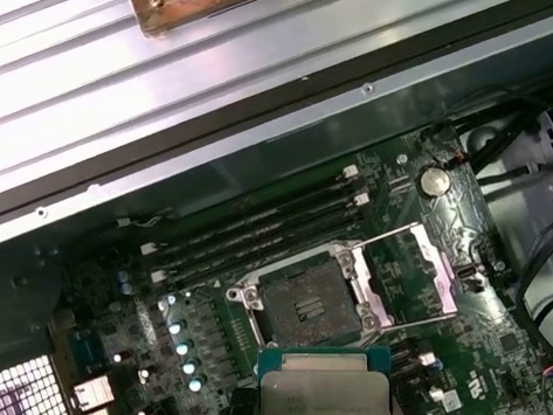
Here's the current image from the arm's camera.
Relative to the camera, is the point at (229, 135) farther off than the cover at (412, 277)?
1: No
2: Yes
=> 1
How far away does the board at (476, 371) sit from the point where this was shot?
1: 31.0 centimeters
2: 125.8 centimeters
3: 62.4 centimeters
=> 1
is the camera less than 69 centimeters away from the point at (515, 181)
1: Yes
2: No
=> 1
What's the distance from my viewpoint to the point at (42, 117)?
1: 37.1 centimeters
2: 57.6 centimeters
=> 1
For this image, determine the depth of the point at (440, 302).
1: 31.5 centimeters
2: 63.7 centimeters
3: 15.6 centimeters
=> 1
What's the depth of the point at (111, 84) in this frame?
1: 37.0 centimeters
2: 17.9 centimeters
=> 1
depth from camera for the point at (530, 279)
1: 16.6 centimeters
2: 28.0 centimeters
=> 2
